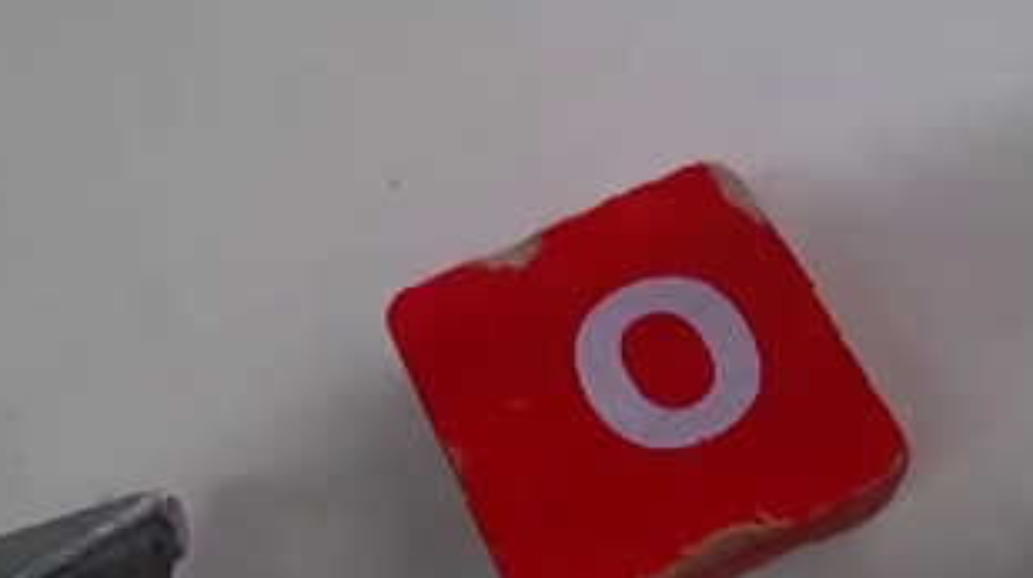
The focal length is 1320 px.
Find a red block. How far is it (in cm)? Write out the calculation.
Location: (646, 402)
Opposite edges: (465, 485), (826, 317)
Size in pixels = sqrt((826 - 465)^2 + (485 - 317)^2) = 398 px
Actual size ≈ 3.1 cm
Distance from the camera = focal length * actual size / size in pixels = 1320 * 3.1 / 398 = 10.3 cm
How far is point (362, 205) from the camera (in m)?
0.120
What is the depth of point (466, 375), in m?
0.101
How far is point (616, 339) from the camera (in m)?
0.102
